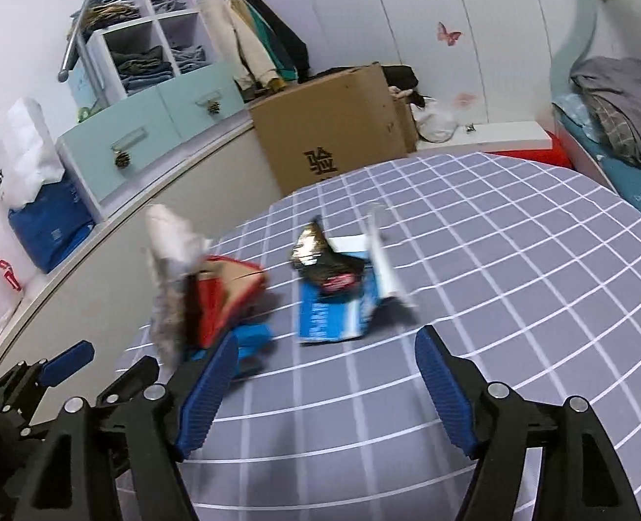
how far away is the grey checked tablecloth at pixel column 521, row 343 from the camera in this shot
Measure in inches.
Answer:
5.9in
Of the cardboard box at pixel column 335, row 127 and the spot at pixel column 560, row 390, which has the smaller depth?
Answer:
The spot at pixel column 560, row 390
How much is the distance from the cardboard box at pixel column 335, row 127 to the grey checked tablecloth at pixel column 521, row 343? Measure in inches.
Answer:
36.5in
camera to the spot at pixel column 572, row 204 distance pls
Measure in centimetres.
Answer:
21.4cm
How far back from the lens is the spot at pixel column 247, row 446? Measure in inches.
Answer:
6.4in
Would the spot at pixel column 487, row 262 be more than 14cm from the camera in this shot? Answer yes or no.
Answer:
Yes
